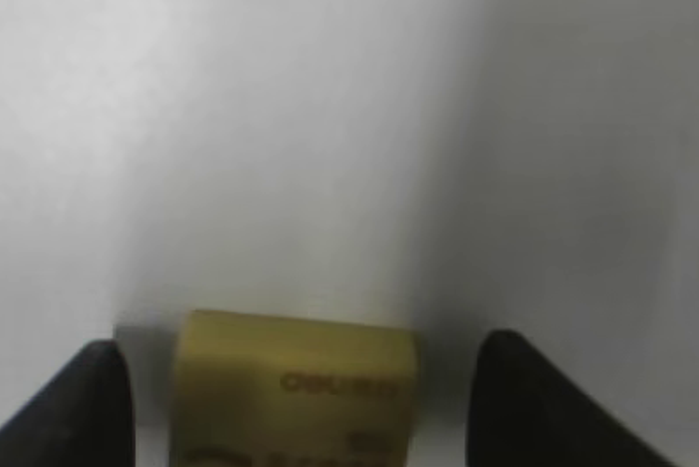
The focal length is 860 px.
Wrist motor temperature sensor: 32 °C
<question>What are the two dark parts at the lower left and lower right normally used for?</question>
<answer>Gripping and holding objects.</answer>
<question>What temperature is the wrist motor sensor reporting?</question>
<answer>The wrist motor sensor is reporting 32 °C.</answer>
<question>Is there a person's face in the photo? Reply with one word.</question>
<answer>No</answer>
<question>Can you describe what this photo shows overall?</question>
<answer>A yellow, block-shaped object with blurry dark lettering sits at the bottom of the view, between two dark gripper fingers. Behind it is a plain grey surface with soft shadows, and the whole picture is out of focus.</answer>
